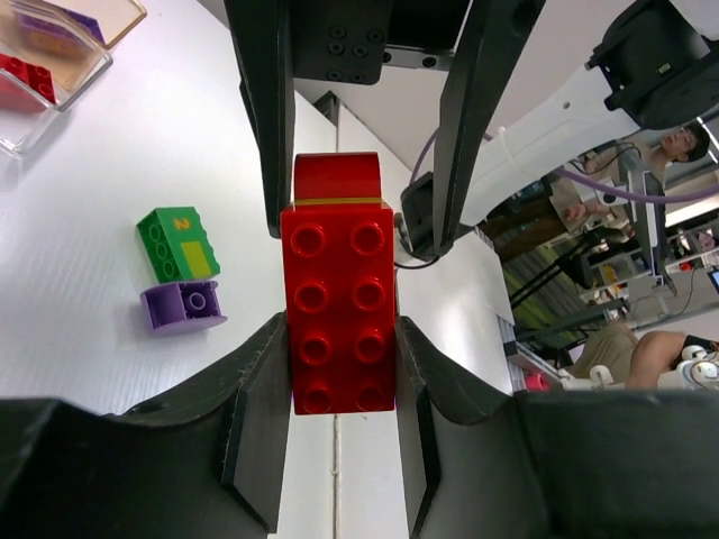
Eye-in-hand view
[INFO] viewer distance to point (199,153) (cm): 45.4
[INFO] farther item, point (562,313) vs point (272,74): point (562,313)
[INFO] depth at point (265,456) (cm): 9.9
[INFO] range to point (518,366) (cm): 94.4
